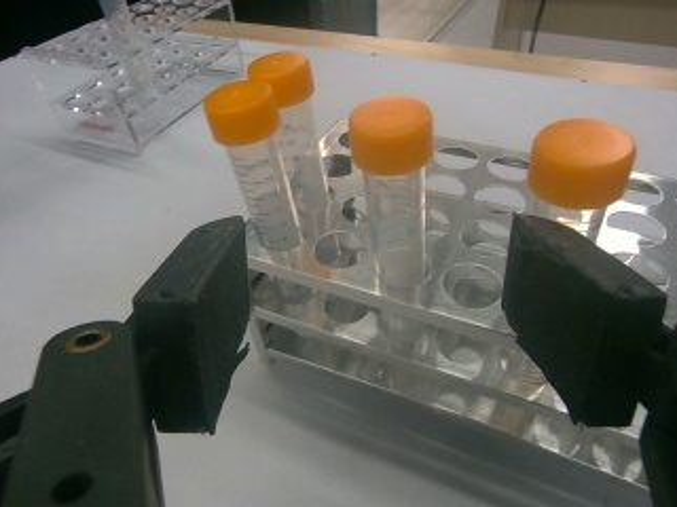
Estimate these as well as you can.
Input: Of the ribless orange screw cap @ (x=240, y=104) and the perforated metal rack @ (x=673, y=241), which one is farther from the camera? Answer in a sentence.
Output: Between the perforated metal rack @ (x=673, y=241) and the ribless orange screw cap @ (x=240, y=104), the one lying at greater depth is the perforated metal rack.
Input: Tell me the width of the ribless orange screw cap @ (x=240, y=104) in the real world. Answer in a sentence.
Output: The width across the ribless orange screw cap @ (x=240, y=104) works out to 1.8 cm.
